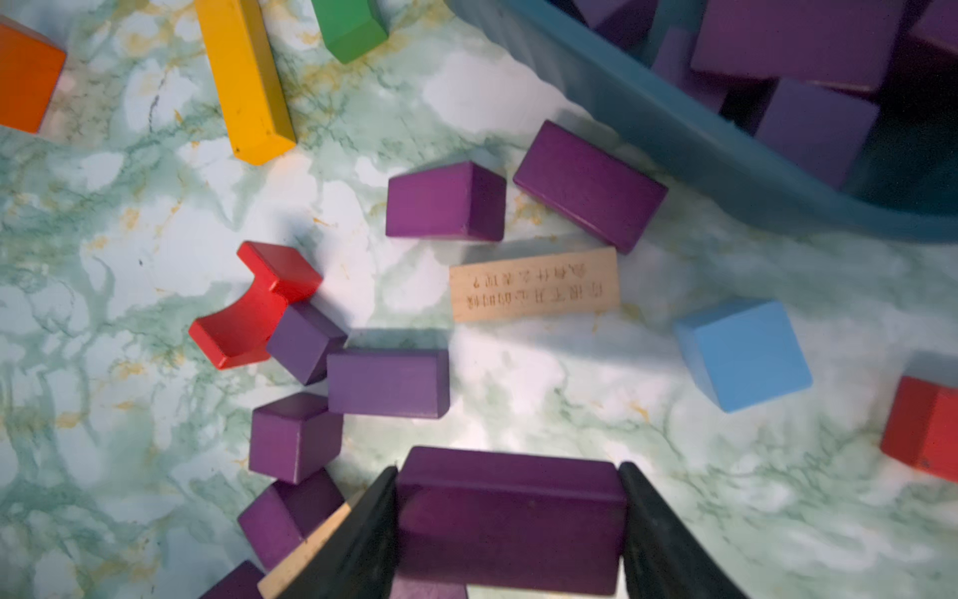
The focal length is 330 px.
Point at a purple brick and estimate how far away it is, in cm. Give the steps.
Position in the image: (577, 179)
Opposite edges: (528, 152), (647, 222)
Apparent size = sqrt((647 - 528)^2 + (222 - 152)^2) = 138 px
True size: about 5.9 cm
Depth = focal length * true size / apparent size = 330 * 5.9 / 138 = 14.1 cm
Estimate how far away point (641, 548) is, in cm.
6.4
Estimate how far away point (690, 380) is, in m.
0.149
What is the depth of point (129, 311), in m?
0.218
